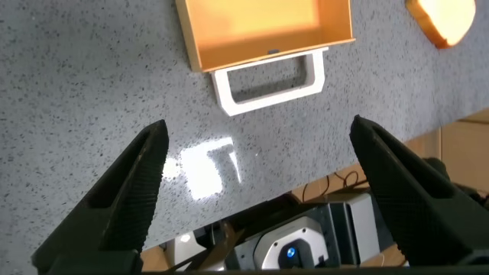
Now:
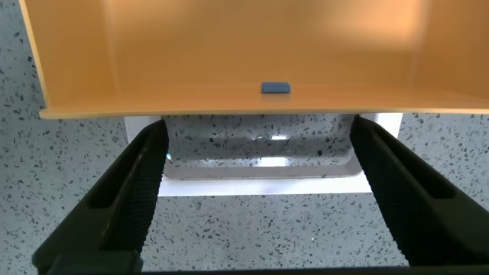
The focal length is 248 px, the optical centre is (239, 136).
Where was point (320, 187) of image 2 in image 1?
[300, 93]
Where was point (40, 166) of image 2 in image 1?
hidden
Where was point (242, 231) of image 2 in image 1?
[266, 140]
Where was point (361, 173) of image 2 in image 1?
[314, 83]
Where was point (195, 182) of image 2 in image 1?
[249, 103]
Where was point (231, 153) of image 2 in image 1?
[252, 96]
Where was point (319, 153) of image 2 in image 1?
[292, 86]
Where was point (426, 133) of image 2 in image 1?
[334, 66]
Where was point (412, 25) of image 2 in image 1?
[314, 19]
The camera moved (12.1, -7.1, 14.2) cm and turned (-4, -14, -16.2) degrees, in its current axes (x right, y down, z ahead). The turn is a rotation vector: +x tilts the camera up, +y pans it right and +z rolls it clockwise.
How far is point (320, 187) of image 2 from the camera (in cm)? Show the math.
Same point in image 1: (300, 93)
Lens distortion: small
Corrected for the turn = (300, 93) rotated by (4, 14, 16.2) degrees = (384, 100)
Shift in y = 100 - 187 = -87 px
Pixels from centre = 100 - 136 = -36 px
Depth = (focal length * move down - pixels from centre * move ahead) / shift = (248 * (-7.1) - (-36) * 14.2) / (-87) = (-1760.8 - (-511.2)) / (-87) = -1249.6 / (-87) = 14.4 cm
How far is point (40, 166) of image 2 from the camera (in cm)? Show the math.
Same point in image 1: hidden, so can't triangulate
Depth by eye ~ 17.1 cm
